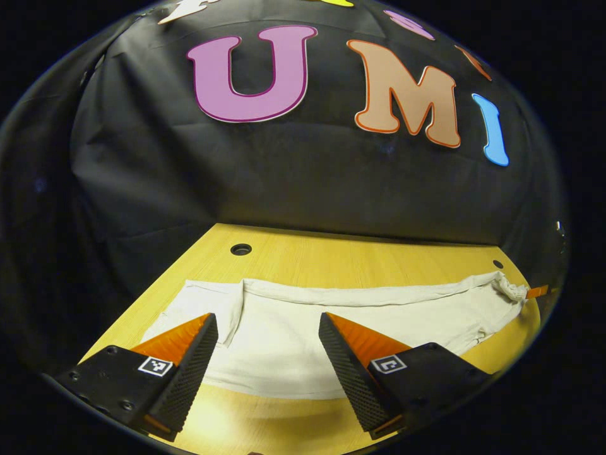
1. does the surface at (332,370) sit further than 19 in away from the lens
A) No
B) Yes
A)
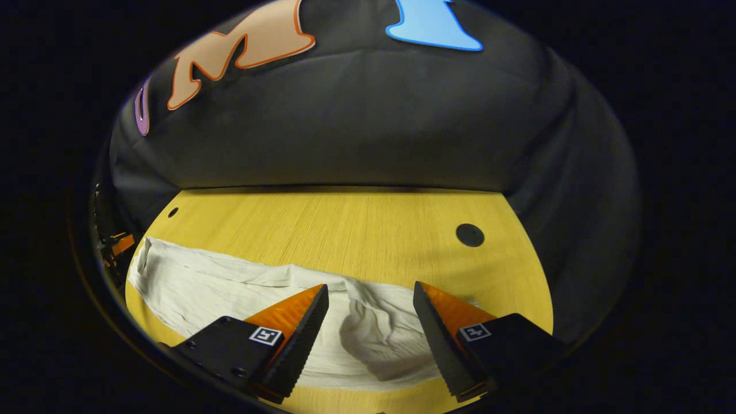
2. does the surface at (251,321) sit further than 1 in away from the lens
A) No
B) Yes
B)
